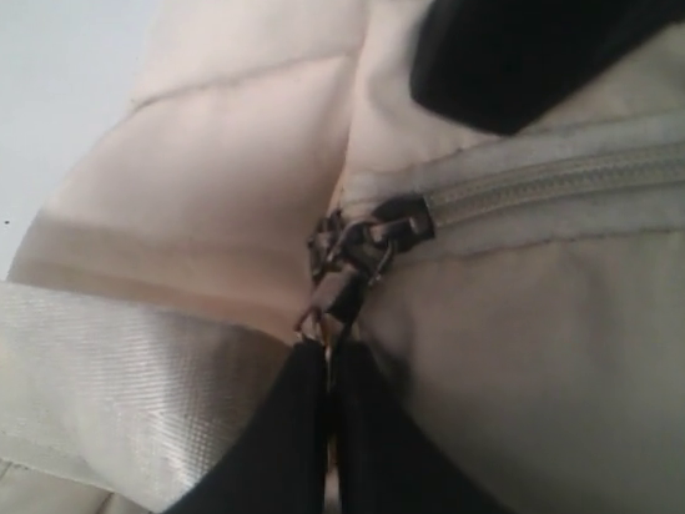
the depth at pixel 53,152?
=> 328 mm
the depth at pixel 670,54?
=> 109 mm
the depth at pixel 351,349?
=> 112 mm
